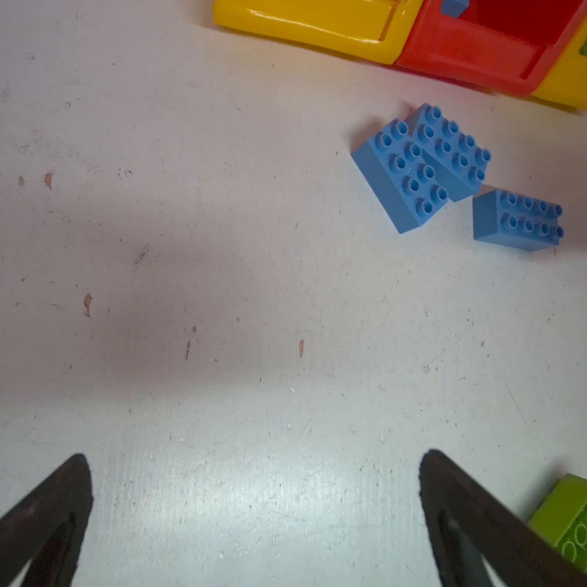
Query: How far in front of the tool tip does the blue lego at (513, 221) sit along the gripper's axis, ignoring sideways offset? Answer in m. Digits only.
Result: 0.169
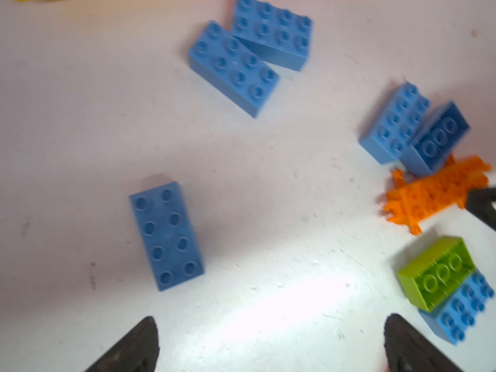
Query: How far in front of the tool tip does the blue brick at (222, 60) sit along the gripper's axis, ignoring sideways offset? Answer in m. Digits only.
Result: 0.133
